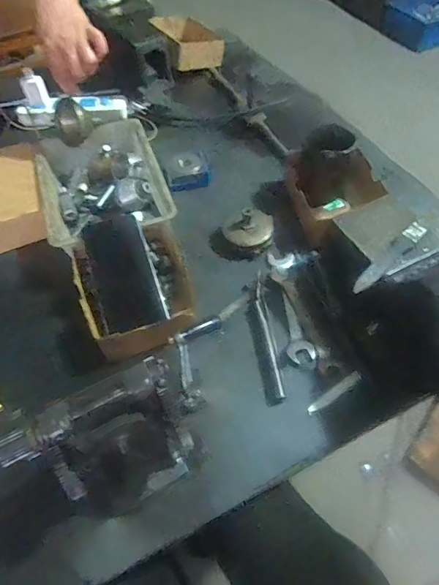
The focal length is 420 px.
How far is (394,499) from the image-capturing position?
985 mm

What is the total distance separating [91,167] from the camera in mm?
705

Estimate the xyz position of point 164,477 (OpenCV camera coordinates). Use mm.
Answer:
(-57, 196, 441)

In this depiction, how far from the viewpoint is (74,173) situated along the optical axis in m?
0.71

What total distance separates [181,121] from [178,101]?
83mm

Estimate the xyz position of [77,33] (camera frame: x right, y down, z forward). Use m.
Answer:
(-0.187, -0.343, 0.554)

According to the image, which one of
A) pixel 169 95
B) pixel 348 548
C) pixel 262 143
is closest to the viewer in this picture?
pixel 348 548

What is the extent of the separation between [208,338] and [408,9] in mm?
2545

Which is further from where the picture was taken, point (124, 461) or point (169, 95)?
point (169, 95)

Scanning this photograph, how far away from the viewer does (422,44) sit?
2227mm

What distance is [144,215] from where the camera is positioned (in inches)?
25.15

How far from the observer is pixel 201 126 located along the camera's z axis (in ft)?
2.64

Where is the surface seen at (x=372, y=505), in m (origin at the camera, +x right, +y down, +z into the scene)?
(0.362, 0.506, 0.992)

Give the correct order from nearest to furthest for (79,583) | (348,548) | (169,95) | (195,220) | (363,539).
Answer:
(79,583), (348,548), (195,220), (169,95), (363,539)

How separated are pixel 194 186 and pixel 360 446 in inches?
30.25

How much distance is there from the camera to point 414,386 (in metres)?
0.48

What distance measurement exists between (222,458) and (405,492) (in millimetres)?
737

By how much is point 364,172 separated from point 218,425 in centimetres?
46.3

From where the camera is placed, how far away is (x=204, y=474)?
1.473 ft

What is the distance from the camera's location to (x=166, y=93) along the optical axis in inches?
34.00

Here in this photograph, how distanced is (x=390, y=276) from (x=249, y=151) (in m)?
0.41

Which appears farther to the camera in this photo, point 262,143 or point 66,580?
point 262,143
